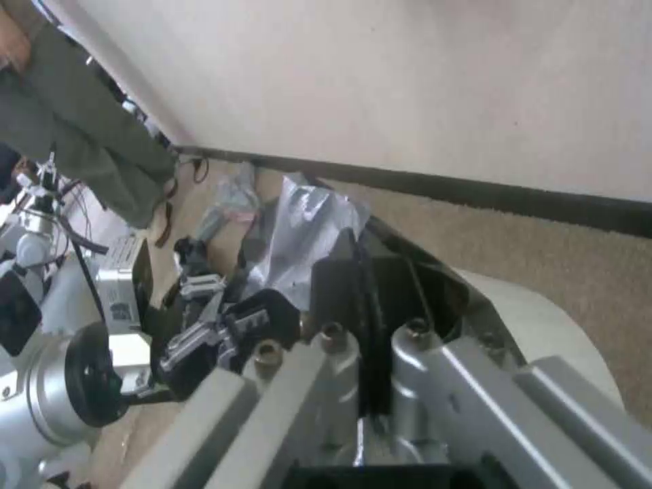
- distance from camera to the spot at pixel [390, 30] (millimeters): 519
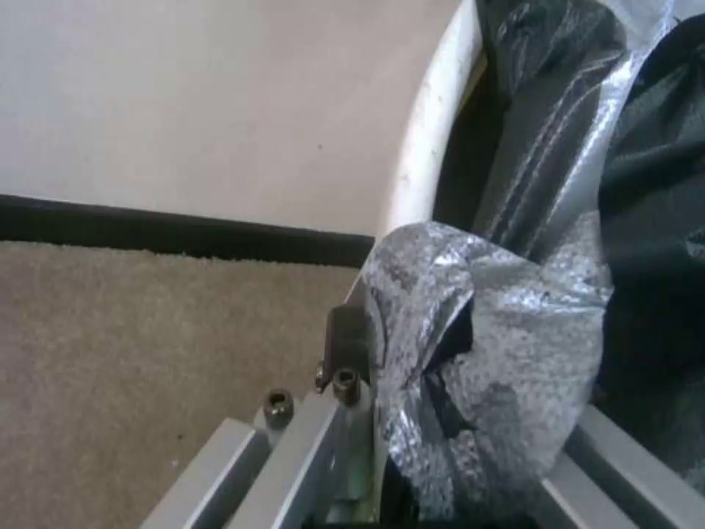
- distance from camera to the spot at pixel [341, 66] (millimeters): 402
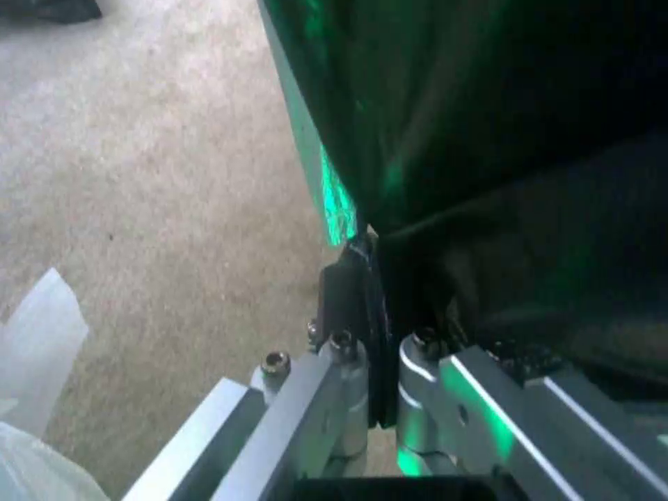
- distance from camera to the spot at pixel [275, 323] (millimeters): 363
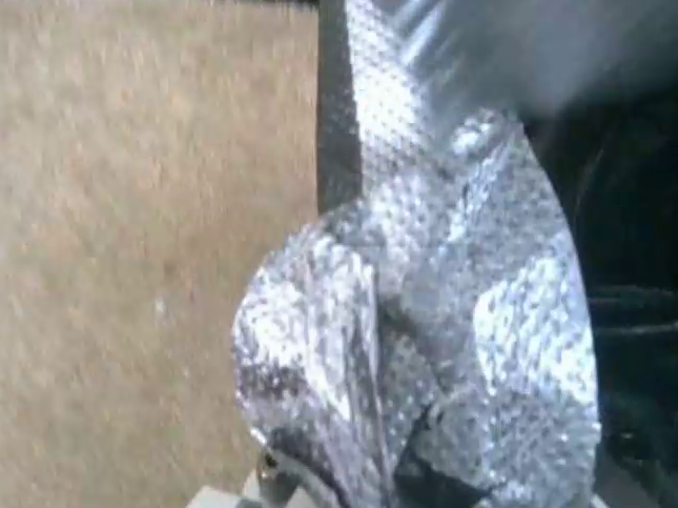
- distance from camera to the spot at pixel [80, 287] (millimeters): 369
